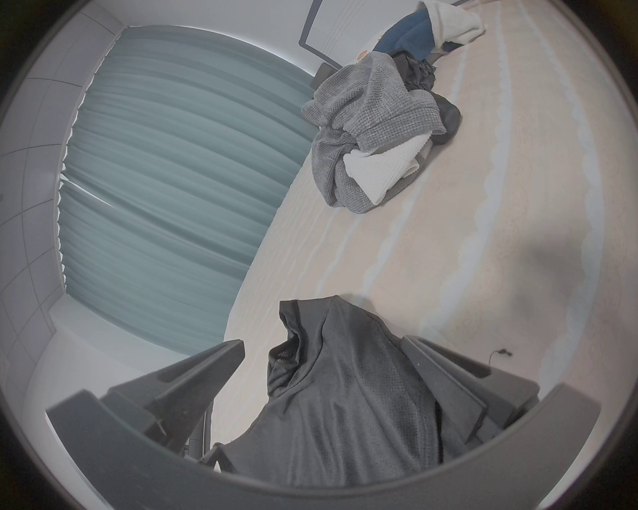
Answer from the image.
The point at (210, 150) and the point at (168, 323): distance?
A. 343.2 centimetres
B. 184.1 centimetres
B.
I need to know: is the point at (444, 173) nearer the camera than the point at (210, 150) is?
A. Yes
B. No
A.
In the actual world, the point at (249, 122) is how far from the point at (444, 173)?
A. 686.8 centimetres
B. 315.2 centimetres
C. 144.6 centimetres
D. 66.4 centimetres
C.
